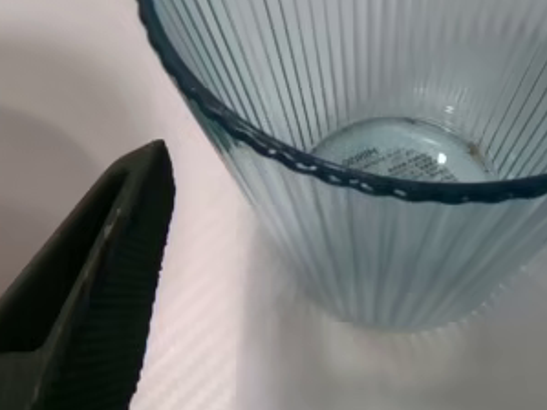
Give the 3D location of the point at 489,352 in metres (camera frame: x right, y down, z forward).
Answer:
(0.061, 0.042, 0.163)

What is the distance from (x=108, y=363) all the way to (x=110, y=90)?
0.15 metres

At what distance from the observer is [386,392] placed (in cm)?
16.2

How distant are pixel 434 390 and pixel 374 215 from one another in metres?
0.10

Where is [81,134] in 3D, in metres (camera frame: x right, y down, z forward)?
(-0.065, -0.024, 0.212)

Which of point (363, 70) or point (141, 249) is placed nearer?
point (141, 249)

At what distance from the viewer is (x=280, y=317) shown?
0.575ft

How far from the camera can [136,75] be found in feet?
0.72

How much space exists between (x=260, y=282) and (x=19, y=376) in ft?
0.36

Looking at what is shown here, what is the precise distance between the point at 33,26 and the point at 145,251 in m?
0.17

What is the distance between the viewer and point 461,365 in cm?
16.2

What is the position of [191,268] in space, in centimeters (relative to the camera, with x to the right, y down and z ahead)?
(-2.4, 1.9, 18.6)

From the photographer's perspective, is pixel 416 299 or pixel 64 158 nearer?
pixel 416 299

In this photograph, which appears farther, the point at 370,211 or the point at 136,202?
the point at 136,202

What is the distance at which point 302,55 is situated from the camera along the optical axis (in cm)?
14.5

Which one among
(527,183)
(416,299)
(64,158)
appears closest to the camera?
(527,183)

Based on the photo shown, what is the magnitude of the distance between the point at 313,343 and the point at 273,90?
0.07 meters

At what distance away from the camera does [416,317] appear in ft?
0.47

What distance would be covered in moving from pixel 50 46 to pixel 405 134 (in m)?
0.14

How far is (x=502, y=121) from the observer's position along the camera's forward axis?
153 mm

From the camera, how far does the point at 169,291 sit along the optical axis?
18.4 cm

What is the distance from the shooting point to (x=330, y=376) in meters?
0.17

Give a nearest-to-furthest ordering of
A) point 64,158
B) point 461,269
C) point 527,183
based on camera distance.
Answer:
point 527,183 → point 461,269 → point 64,158
